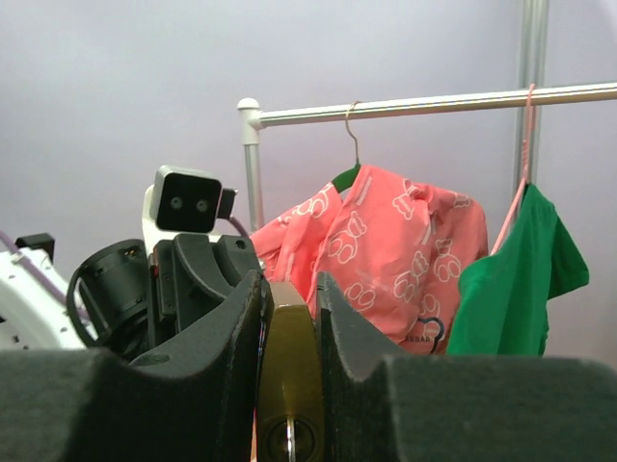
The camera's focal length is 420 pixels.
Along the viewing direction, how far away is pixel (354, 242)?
0.521m
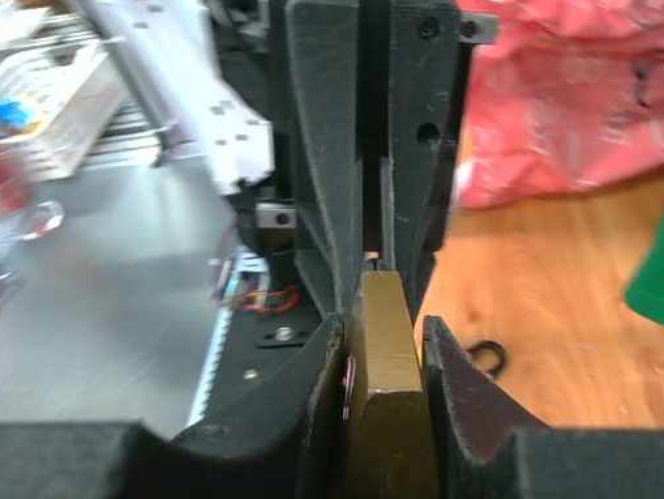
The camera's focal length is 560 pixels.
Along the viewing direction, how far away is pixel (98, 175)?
0.893m
